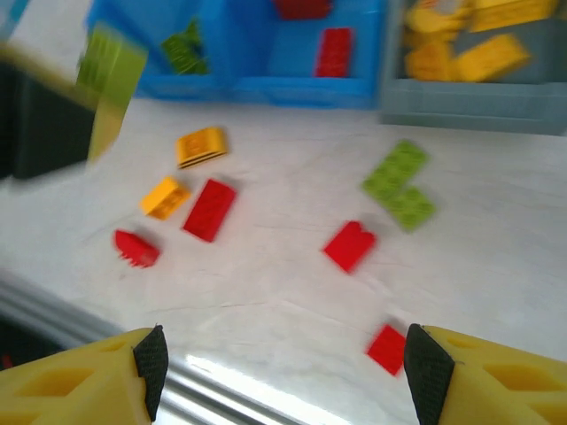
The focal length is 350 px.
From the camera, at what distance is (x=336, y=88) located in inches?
12.70

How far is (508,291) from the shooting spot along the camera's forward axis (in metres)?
0.292

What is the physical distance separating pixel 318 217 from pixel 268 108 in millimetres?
145

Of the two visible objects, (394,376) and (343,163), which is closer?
(394,376)

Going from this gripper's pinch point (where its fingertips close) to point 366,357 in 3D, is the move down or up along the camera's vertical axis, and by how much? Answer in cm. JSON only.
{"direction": "down", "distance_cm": 9.4}

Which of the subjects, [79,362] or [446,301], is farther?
[446,301]

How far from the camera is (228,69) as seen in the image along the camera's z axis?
343mm

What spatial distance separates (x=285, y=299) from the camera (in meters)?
0.344

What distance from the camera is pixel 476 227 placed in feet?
1.020

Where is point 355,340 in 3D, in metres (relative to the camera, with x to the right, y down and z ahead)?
(0.070, 0.116, 0.317)

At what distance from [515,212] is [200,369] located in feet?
1.092

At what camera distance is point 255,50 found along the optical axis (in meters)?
0.377

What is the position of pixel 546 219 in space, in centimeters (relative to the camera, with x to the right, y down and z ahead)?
(23.0, 0.5, 29.6)

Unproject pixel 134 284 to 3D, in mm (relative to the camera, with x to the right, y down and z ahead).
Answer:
(-166, 81, 398)

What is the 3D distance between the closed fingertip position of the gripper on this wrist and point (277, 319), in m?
0.258

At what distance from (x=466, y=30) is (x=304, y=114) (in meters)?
0.183

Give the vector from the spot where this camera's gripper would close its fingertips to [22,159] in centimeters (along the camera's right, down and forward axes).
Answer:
(-12.6, -6.1, 7.4)

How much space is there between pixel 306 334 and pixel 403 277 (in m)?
0.105

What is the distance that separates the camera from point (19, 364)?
0.405m

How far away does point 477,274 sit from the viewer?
301mm

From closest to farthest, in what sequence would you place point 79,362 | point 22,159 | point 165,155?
point 79,362
point 22,159
point 165,155

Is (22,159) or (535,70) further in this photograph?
(535,70)

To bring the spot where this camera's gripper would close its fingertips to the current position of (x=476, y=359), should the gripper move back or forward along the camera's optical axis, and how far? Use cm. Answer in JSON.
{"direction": "back", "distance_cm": 2.4}

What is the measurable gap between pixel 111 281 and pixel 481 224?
1.306 feet

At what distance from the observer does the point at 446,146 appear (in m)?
0.335

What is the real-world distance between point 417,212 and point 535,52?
19.5 centimetres

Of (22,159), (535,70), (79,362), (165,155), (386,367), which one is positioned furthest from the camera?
(165,155)
